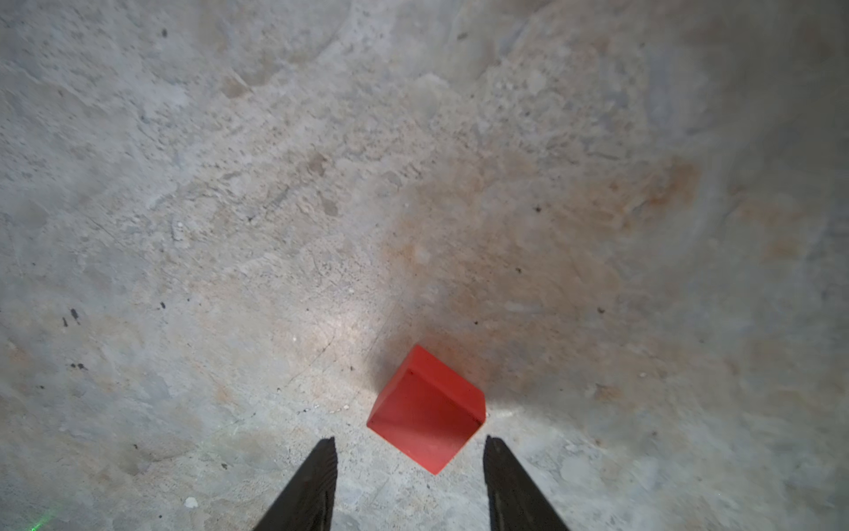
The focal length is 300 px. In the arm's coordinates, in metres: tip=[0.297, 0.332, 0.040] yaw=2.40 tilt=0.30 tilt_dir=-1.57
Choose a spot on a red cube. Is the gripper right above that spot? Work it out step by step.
Red cube: pixel (427, 409)
Where the gripper would land: (411, 438)
Error right in the picture ≈ 0.005 m
Error up in the picture ≈ 0.010 m
Picture right, in the arm's axes = (cos(yaw), sin(yaw)) = (cos(2.40), sin(2.40)) = (-0.737, 0.675)
Picture up, in the arm's axes = (-sin(yaw), cos(yaw)) = (-0.675, -0.737)
Move = error right · picture right + error up · picture up = 0.005 · (-0.737, 0.675) + 0.010 · (-0.675, -0.737) = (-0.010, -0.004) m
Target = tip + move = (0.297, 0.332) + (-0.010, -0.004) = (0.287, 0.328) m
Length of the move = √((-0.010)² + (-0.004)²) = 0.011 m
Lined up (within 0.02 m)? 0.011 < 0.02, so yes
